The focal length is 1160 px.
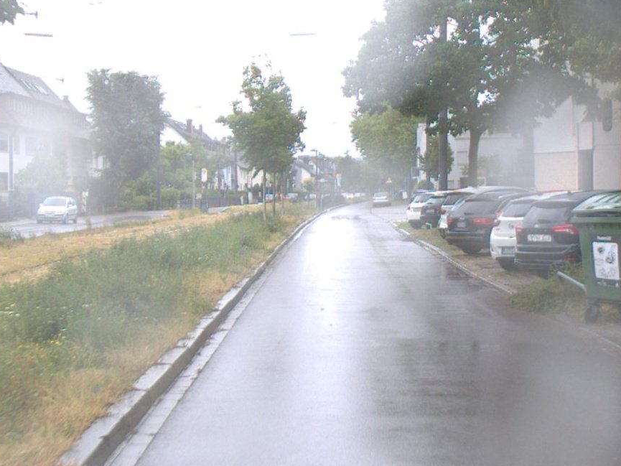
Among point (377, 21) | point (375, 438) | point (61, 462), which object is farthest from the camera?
point (377, 21)

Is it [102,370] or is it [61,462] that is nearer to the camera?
[61,462]

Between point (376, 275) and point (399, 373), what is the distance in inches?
478

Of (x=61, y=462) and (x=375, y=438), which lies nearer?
(x=61, y=462)

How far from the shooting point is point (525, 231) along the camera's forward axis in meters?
19.2

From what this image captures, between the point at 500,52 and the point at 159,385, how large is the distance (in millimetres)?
33682

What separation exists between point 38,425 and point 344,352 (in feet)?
14.8

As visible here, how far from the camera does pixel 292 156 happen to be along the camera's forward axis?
48.2 metres

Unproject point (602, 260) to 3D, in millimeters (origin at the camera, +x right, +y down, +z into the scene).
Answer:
(3369, 303, 13279)

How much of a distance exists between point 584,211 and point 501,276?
7.94 m

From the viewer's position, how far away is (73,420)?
7.24 metres

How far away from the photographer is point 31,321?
1123 cm

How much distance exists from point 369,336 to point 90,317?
3119 mm

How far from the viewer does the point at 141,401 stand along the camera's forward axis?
831 cm

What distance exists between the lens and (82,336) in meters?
10.9

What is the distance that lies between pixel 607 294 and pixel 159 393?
6485 millimetres

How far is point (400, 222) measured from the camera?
174 ft

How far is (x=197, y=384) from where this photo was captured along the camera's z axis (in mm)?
9484

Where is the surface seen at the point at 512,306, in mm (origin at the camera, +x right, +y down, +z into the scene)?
(2808, 972, 16058)

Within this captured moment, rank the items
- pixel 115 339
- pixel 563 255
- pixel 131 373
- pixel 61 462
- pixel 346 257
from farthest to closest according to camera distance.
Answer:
pixel 346 257 > pixel 563 255 > pixel 115 339 > pixel 131 373 > pixel 61 462

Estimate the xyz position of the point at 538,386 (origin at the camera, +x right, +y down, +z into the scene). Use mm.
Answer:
(1799, 1155, 9146)

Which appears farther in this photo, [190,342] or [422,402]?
[190,342]

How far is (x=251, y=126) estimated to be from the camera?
138 feet
